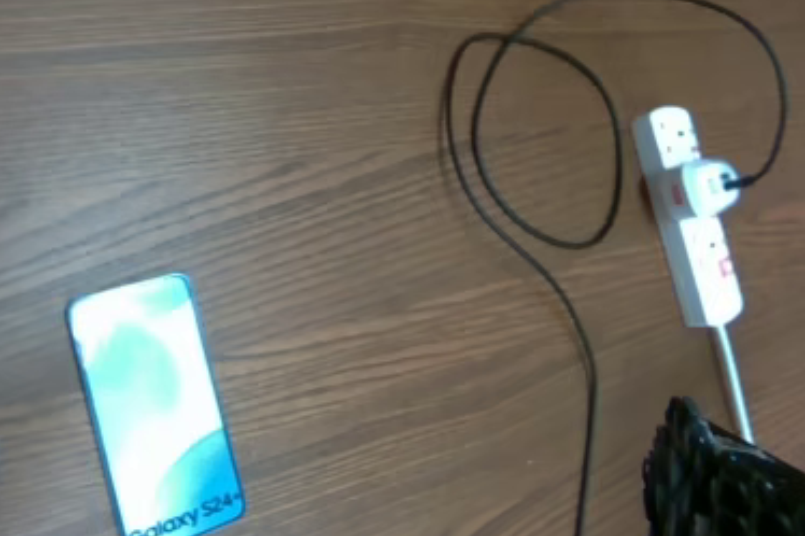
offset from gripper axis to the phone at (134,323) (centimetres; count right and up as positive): [-12.0, -18.6]
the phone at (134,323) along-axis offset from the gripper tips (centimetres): 28.1
